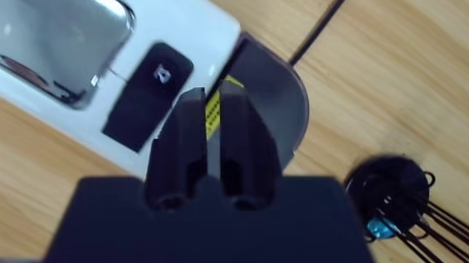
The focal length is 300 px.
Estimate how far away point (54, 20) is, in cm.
12.3
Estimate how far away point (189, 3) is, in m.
0.133
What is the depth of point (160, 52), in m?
0.125
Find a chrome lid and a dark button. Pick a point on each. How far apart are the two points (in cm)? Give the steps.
Chrome lid: at (7, 11), depth ≈ 12.3 cm
Dark button: at (147, 92), depth ≈ 12.7 cm
Offset in the image plane ≈ 6.5 cm
Depth offset = 12.7 − 12.3 = 0.4 cm
Total distance = √(offset in the image plane² + depth offset²) = √(6.5² + 0.4²) = 6.5 cm
